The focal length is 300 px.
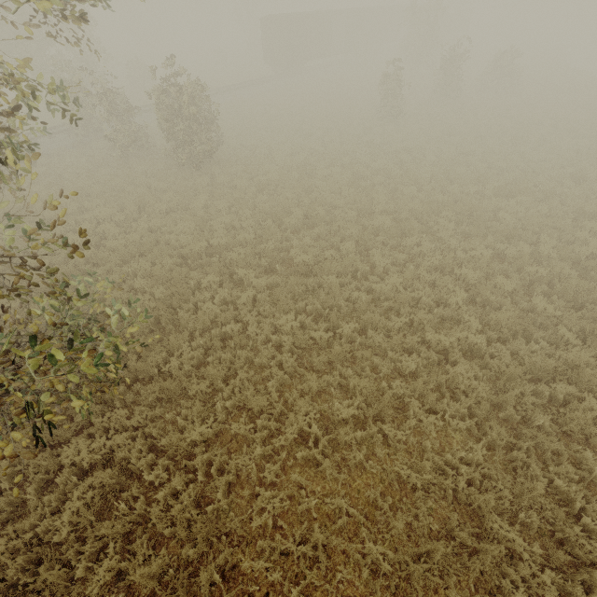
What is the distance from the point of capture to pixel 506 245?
9.91m

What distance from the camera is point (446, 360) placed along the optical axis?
7.29m

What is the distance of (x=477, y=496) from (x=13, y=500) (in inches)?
321

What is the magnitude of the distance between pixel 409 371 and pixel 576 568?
382 centimetres

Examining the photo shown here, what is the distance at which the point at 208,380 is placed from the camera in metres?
7.17

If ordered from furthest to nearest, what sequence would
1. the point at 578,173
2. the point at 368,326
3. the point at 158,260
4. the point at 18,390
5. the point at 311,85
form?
the point at 311,85, the point at 578,173, the point at 158,260, the point at 368,326, the point at 18,390

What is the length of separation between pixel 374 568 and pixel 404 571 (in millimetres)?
455

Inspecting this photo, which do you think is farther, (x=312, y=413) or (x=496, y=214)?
(x=496, y=214)

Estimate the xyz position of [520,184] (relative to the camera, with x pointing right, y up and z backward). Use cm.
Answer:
(920, 475, -1240)

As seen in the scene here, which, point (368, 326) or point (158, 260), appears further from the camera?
point (158, 260)

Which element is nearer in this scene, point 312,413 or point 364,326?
point 312,413

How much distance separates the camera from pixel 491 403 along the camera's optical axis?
6.44 meters

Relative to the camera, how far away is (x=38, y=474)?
5.60 m

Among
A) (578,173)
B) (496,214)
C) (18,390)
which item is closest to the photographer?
(18,390)

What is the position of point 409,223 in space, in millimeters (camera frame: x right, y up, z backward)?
(3975, 2700, -10734)

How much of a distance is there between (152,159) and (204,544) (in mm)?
18815

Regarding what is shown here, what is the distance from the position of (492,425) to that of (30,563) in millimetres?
8260

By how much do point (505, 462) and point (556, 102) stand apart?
28.4m

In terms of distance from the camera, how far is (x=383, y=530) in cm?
501

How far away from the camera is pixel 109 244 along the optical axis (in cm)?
1055

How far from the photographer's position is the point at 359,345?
7.71 m
